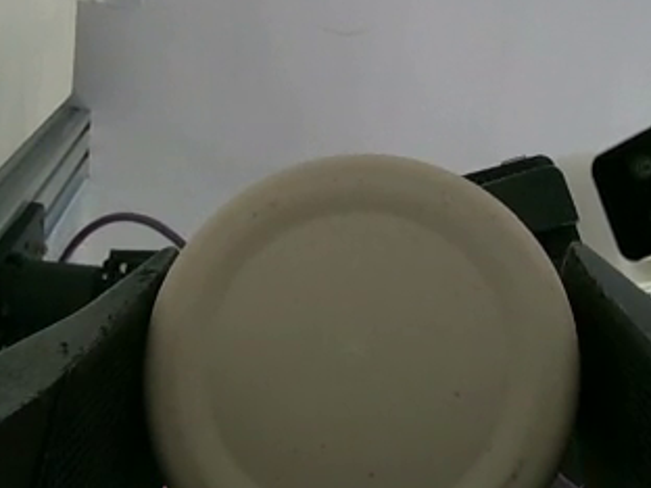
**Question:** i need the depth for point (341, 238)
**Answer:** 114 mm

**Question:** What's the front-to-back distance from point (44, 322) to point (510, 138), relative to the camera?
**Answer:** 328 mm

**Question:** What's the distance to point (347, 384) from the camera position?
**Answer:** 109 mm

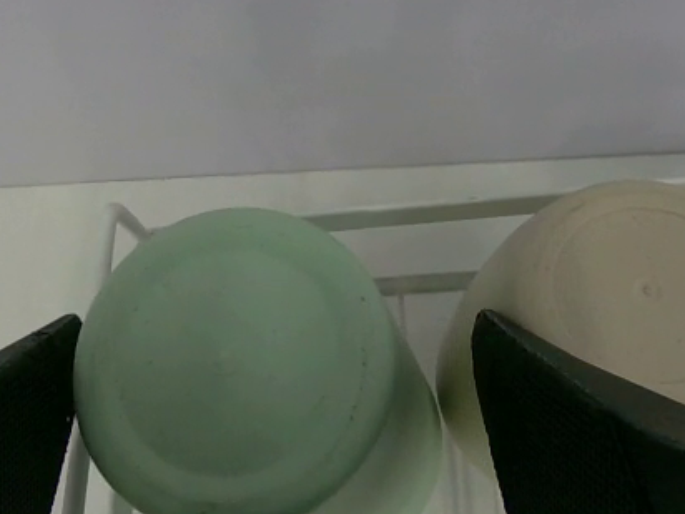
**Question:** i need the depth for point (616, 280)
**Answer:** 139 mm

**Question:** What's the front-to-back distance from point (660, 318) to point (225, 180), relative to the camera?
**Answer:** 192 mm

**Question:** What's the distance to point (202, 330) from the camera position?
**Answer:** 118 mm

